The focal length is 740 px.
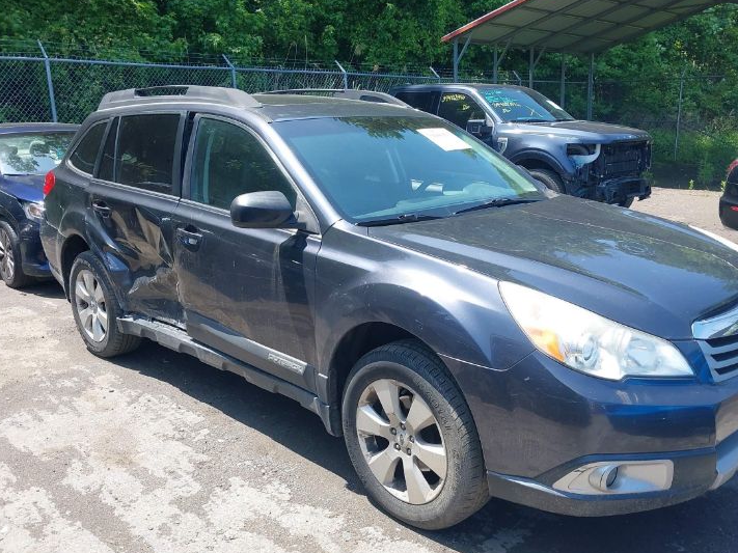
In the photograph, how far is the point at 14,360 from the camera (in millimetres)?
5456

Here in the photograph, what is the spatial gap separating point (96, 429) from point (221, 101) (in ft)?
6.63

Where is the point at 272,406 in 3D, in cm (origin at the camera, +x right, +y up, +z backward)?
(-59, -80, -458)

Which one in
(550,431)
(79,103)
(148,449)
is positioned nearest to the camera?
(550,431)

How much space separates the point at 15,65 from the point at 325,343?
35.3ft

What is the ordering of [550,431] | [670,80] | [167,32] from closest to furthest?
[550,431]
[167,32]
[670,80]

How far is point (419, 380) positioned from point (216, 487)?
51.5 inches

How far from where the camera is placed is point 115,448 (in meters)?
4.08

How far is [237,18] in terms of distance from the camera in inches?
618

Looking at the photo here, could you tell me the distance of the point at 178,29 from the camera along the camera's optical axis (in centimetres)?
1599

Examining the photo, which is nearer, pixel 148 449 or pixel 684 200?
pixel 148 449

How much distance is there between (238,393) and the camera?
4.79 metres

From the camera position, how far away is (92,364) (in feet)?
17.6

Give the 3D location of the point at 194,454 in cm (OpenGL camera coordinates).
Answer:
(-93, -95, -399)

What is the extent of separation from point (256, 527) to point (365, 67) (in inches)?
661

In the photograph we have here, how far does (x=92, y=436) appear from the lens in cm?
423

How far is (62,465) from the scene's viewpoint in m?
3.91

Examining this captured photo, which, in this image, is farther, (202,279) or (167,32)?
(167,32)

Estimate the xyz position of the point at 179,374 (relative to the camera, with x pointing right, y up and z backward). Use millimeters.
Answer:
(-1307, -673, -5168)

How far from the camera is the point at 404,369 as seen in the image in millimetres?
3039

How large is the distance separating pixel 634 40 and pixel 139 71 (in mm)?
14260

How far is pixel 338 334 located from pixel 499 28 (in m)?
15.1
